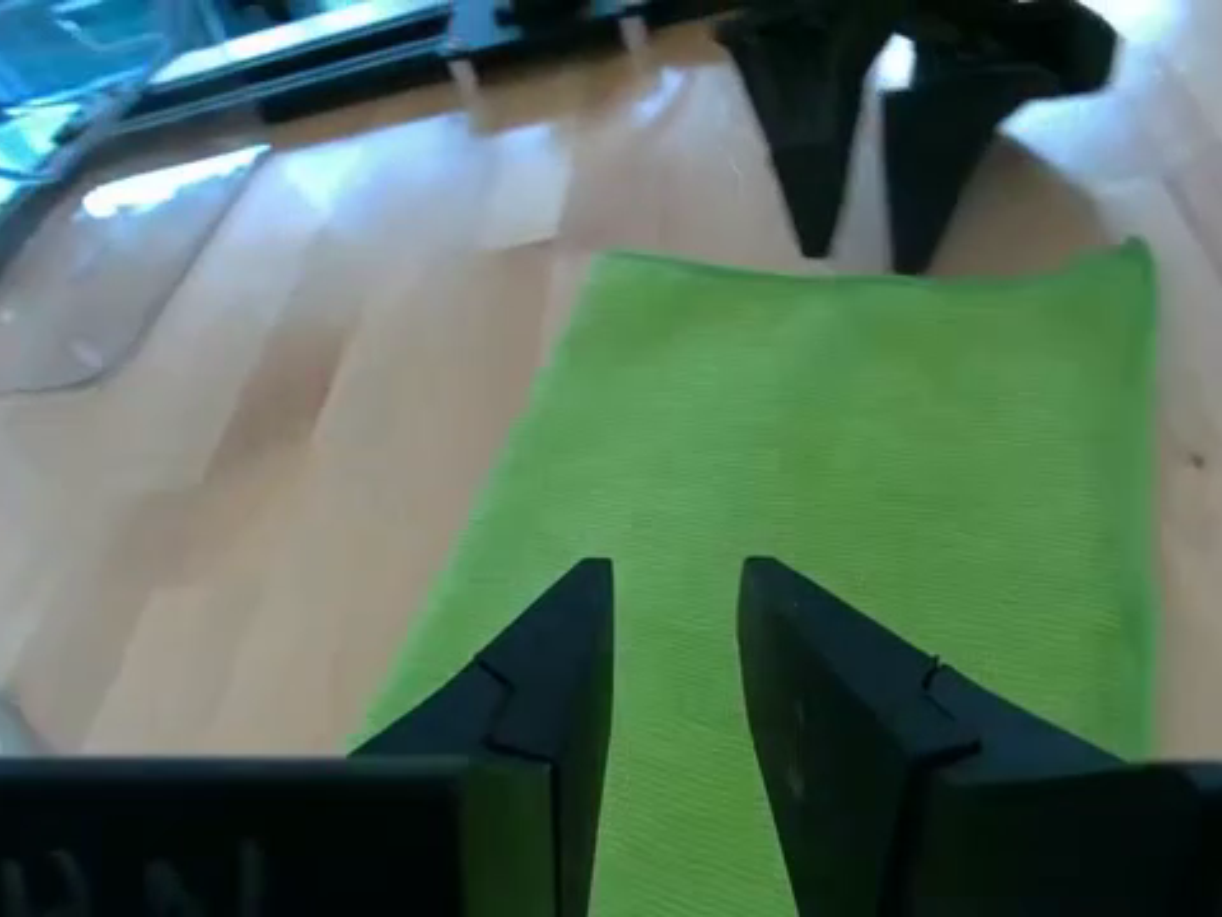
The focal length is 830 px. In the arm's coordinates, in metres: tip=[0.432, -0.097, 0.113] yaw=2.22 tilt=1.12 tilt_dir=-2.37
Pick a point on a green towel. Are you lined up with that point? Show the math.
Green towel: at (877, 429)
Spot straight below the gripper: (762, 884)
Gap right in the picture ≈ 0.056 m
Gap up in the picture ≈ 0.131 m
Picture right, in the arm's axes = (cos(yaw), sin(yaw)) = (cos(2.22), sin(2.22)) = (-0.605, 0.797)
Picture up, in the arm's axes = (-sin(yaw), cos(yaw)) = (-0.797, -0.605)
Move = gap right × picture right + gap up × picture up = 0.056 × (-0.605, 0.797) + 0.131 × (-0.797, -0.605) = (-0.138, -0.035) m
New position = tip + move = (0.432, -0.097) + (-0.138, -0.035) = (0.294, -0.132) m
Length of the move = √((-0.138)² + (-0.035)²) = 0.142 m
Lined up (within 0.02 m)? 0.142 ≥ 0.02, so no
